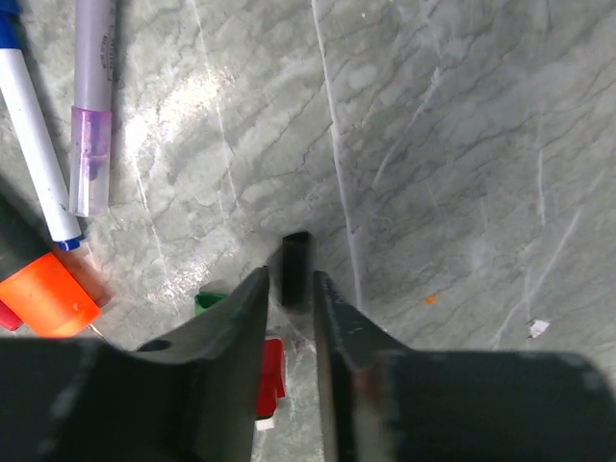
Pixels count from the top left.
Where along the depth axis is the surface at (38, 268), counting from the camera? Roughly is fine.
6 in.
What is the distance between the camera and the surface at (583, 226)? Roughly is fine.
6 in.
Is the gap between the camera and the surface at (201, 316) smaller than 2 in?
No.
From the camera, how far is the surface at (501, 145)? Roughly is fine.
5 in.
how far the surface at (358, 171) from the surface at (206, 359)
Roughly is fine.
4 in.
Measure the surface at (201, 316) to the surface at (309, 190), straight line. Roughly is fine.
3 in.
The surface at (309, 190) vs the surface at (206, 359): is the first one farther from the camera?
Yes.
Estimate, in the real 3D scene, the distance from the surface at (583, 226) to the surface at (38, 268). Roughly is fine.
8 in.
